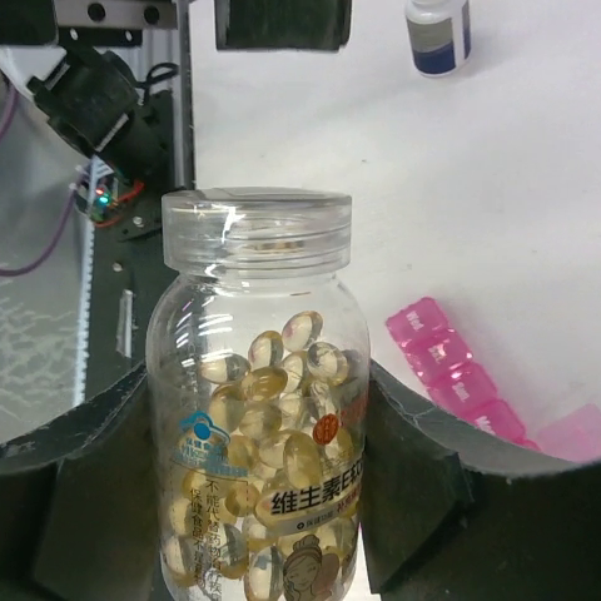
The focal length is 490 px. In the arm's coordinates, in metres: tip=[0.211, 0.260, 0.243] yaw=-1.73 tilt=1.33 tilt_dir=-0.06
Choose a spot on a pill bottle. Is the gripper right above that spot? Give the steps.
Pill bottle: at (440, 36)
Going straight down, the gripper lands at: (384, 450)
Error right in the image ≈ 0.086 m
Error up in the image ≈ 0.324 m
Image right, in the arm's axes = (cos(yaw), sin(yaw)) = (cos(-1.73), sin(-1.73)) = (-0.159, -0.987)
Image up, in the arm's axes = (-sin(yaw), cos(yaw)) = (0.987, -0.159)
Move = error right * image right + error up * image up = 0.086 * (-0.159, -0.987) + 0.324 * (0.987, -0.159) = (0.306, -0.136) m
Goal = tip + move = (0.211, 0.260) + (0.306, -0.136) = (0.517, 0.124) m
Distance to move = sqrt(0.306^2 + (-0.136)^2) = 0.335 m
Lined up (within 0.02 m)? 0.335 >= 0.02, so no
